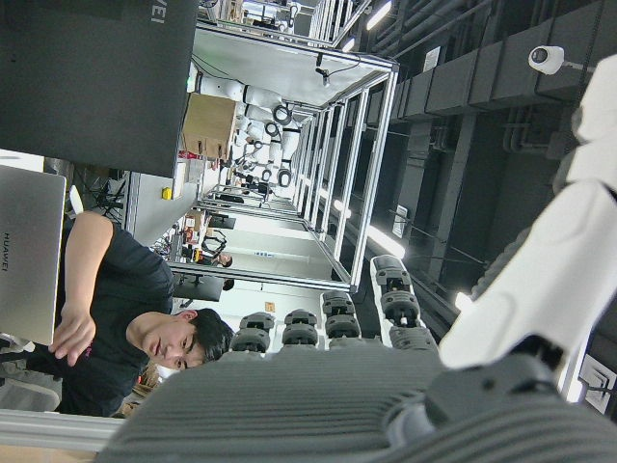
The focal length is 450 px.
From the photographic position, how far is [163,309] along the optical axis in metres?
1.318

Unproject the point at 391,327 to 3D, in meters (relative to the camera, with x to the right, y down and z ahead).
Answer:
(0.035, 0.039, 0.189)

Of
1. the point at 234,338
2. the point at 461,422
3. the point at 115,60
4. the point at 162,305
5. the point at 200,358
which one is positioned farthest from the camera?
the point at 162,305

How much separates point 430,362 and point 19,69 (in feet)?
2.458

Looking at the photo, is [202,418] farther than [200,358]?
No

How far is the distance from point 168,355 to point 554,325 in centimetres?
124.3

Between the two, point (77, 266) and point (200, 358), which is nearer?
point (77, 266)

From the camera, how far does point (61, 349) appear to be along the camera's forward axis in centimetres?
91.0

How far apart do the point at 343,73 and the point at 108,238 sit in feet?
5.898

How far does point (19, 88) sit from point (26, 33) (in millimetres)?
77

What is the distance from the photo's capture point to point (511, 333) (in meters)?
0.078

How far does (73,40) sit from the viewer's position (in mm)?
632

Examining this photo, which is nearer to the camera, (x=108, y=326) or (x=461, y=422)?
(x=461, y=422)

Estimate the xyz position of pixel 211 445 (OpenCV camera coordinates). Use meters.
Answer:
(-0.017, 0.037, 0.079)

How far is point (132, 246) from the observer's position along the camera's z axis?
120.1cm

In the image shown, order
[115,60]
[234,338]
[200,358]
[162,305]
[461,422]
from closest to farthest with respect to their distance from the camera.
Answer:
[461,422], [234,338], [115,60], [200,358], [162,305]

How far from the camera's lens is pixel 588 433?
0.065 meters

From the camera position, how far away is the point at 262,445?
79 mm

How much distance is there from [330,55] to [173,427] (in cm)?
227.5

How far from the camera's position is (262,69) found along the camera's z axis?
2.762m

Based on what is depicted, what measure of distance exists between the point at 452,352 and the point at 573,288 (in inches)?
0.93

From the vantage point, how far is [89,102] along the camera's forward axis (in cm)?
64.5

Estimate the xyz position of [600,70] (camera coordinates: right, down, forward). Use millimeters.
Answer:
(65, -37, 100)
